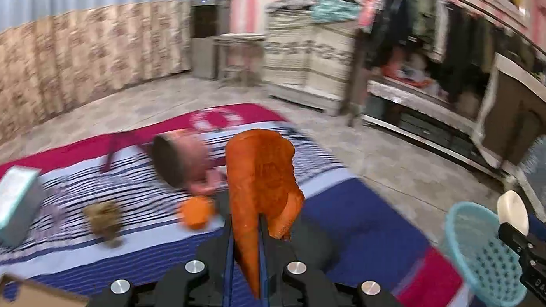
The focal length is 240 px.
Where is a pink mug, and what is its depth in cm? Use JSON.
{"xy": [179, 164], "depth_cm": 29.0}
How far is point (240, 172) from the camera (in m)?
0.103
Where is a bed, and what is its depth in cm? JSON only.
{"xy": [362, 222], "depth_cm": 28.1}
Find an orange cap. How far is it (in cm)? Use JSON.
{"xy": [196, 213], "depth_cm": 27.0}
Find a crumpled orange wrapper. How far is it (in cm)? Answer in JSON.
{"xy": [263, 180], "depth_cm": 10.6}
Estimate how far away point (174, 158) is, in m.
0.291
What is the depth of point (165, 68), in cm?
259.1
